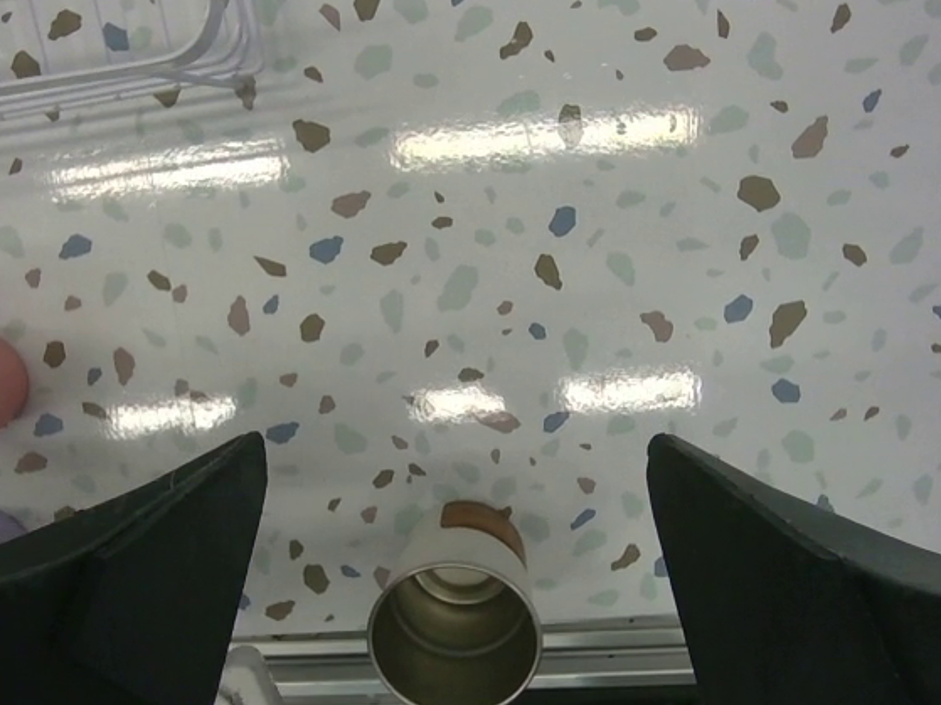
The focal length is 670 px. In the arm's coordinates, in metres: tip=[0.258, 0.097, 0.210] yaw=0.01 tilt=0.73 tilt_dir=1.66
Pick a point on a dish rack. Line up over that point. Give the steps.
Dish rack: at (15, 34)
Going straight down, the gripper lands at: (485, 348)
Offset right in the picture ~ -0.235 m
Offset up in the picture ~ 0.157 m
Picture right, in the arm's axes = (cos(yaw), sin(yaw)) = (cos(0.01), sin(0.01)) = (1.000, 0.010)
Picture up, in the arm's axes = (-sin(yaw), cos(yaw)) = (-0.010, 1.000)
Move = offset right * picture right + offset up * picture up = -0.235 * (1.000, 0.010) + 0.157 * (-0.010, 1.000) = (-0.237, 0.155) m
Goal = tip + move = (0.258, 0.097) + (-0.237, 0.155) = (0.021, 0.252) m
Length of the move = sqrt((-0.237)**2 + 0.155**2) = 0.283 m
Lined up before the move (within 0.02 m)? 0.283 >= 0.02, so no
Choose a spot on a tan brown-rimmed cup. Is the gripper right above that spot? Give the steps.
Tan brown-rimmed cup: at (453, 618)
Going straight down, the gripper lands at: (485, 348)
Offset right in the picture ~ -0.015 m
Offset up in the picture ~ -0.147 m
Picture right, in the arm's axes = (cos(yaw), sin(yaw)) = (cos(0.01), sin(0.01)) = (1.000, 0.010)
Picture up, in the arm's axes = (-sin(yaw), cos(yaw)) = (-0.010, 1.000)
Move = offset right * picture right + offset up * picture up = -0.015 * (1.000, 0.010) + (-0.147) * (-0.010, 1.000) = (-0.014, -0.147) m
Goal = tip + move = (0.258, 0.097) + (-0.014, -0.147) = (0.244, -0.050) m
Length of the move = sqrt((-0.014)**2 + (-0.147)**2) = 0.148 m
Lined up (within 0.02 m)? 0.148 >= 0.02, so no
